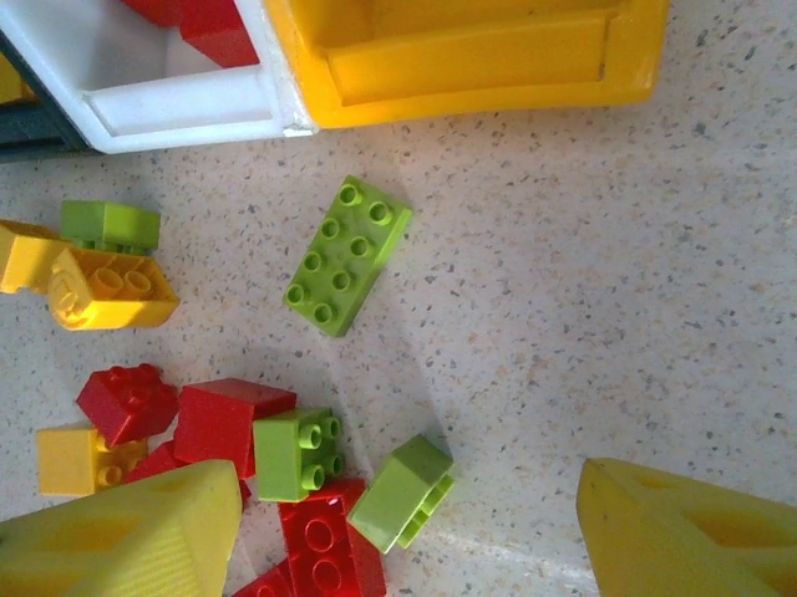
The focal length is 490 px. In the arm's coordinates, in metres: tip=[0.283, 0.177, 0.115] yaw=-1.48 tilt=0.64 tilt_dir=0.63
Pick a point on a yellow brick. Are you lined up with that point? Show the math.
Yellow brick: pixel (79, 465)
Where the gripper would land if lowered vertically: (501, 410)
Gap right in the image ≈ -0.194 m
Gap up in the image ≈ -0.031 m
Image right, in the arm's axes = (cos(yaw), sin(yaw)) = (cos(-1.48), sin(-1.48)) = (0.091, -0.996)
Image up, in the arm's axes = (-sin(yaw), cos(yaw)) = (0.996, 0.091)
Move = gap right * image right + gap up * image up = -0.194 * (0.091, -0.996) + (-0.031) * (0.996, 0.091) = (-0.049, 0.190) m
Goal = tip + move = (0.283, 0.177) + (-0.049, 0.190) = (0.234, 0.367) m
Length of the move = sqrt((-0.049)^2 + 0.190^2) = 0.196 m
Lined up (within 0.02 m)? 0.196 >= 0.02, so no
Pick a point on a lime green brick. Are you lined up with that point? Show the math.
Lime green brick: pixel (297, 454)
Where the gripper would land if lowered vertically: (501, 410)
Gap right in the image ≈ -0.074 m
Gap up in the image ≈ -0.016 m
Image right, in the arm's axes = (cos(yaw), sin(yaw)) = (cos(-1.48), sin(-1.48)) = (0.091, -0.996)
Image up, in the arm's axes = (-sin(yaw), cos(yaw)) = (0.996, 0.091)
Move = gap right * image right + gap up * image up = -0.074 * (0.091, -0.996) + (-0.016) * (0.996, 0.091) = (-0.023, 0.072) m
Goal = tip + move = (0.283, 0.177) + (-0.023, 0.072) = (0.260, 0.249) m
Length of the move = sqrt((-0.023)^2 + 0.072^2) = 0.076 m
Lined up (within 0.02 m)? 0.076 >= 0.02, so no
